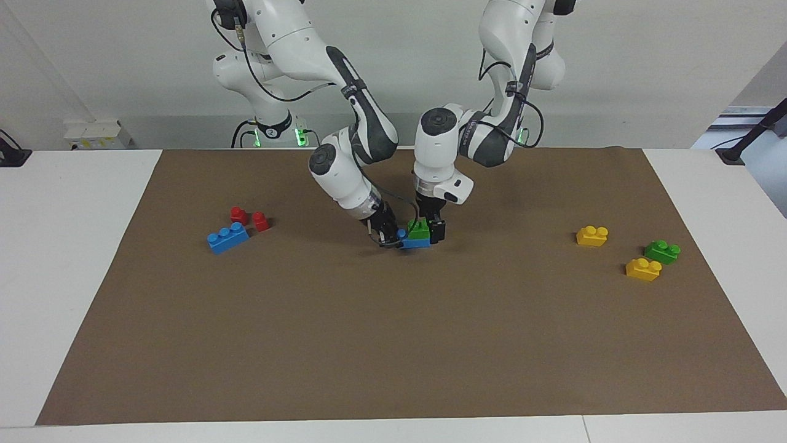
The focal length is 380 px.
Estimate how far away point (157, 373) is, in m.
0.826
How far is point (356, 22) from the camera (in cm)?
153.2
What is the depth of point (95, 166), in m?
1.172
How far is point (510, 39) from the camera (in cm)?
74.8
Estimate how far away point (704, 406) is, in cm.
81.1
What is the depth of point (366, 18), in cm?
151.7
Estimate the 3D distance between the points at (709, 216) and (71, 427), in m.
1.680
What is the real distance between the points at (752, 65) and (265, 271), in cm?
234.1
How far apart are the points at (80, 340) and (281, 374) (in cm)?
47.3
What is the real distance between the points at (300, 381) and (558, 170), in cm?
96.5
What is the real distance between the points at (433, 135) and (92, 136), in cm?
193.7
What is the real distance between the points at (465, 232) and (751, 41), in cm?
172.9
